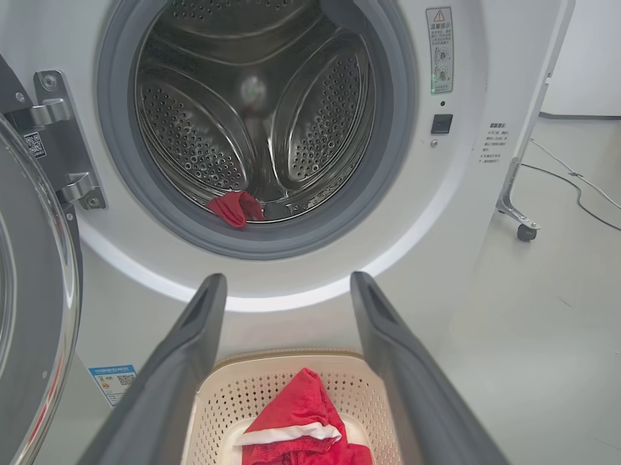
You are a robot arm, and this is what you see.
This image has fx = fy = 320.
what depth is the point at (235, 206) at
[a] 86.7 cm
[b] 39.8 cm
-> [b] 39.8 cm
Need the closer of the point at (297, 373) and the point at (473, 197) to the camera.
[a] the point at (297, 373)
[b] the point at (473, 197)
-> [b] the point at (473, 197)
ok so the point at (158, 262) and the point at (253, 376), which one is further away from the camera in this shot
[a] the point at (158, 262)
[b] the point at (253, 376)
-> [b] the point at (253, 376)
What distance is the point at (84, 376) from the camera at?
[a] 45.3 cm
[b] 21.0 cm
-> [a] 45.3 cm
